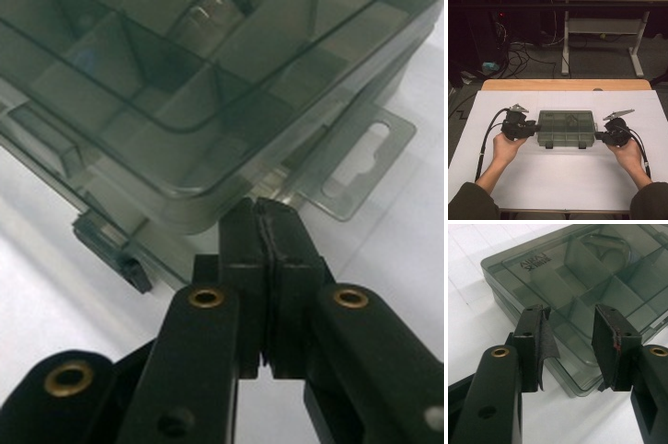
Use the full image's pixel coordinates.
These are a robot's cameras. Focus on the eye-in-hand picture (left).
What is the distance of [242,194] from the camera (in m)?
0.101

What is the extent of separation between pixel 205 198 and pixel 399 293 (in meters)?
0.088

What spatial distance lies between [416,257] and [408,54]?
7.1 cm

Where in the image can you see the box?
[152,90]

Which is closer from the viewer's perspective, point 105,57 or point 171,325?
point 171,325

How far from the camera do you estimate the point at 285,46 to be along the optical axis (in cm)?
14.3

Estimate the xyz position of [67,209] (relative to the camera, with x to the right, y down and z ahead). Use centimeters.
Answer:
(-6.5, -0.5, 17.3)

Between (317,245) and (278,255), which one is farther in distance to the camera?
(317,245)

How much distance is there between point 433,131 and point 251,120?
98mm

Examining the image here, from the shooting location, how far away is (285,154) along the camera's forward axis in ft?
0.372

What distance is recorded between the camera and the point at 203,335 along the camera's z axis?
63 mm

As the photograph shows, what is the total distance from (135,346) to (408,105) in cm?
14.6

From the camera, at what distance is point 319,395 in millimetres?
72

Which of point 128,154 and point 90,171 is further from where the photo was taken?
point 90,171

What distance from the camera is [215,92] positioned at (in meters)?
0.124

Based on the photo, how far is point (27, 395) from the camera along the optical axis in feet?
0.178

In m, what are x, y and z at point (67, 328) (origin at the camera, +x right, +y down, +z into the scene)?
(-0.058, 0.040, 0.153)

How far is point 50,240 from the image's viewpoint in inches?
6.66
